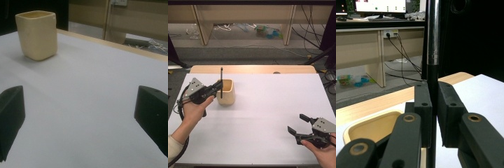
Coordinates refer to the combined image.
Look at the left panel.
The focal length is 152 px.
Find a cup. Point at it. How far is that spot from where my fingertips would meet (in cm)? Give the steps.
Where the fingertips would meet: pixel (77, 95), depth ≈ 11.2 cm
Cup: pixel (36, 33), depth ≈ 36.6 cm
Forward = object depth - fingertip depth = 36.6 - 11.2 = 25.4 cm
Right of the fingertips ≈ -7.8 cm
Down from the fingertips ≈ -13.0 cm
Total distance = √(forward² + right² + down²) = √(25.4² + (-7.8)² + (-13.0)²) = 29.6 cm
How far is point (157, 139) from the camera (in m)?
0.08
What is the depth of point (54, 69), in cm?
36.2
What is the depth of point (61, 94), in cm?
28.5
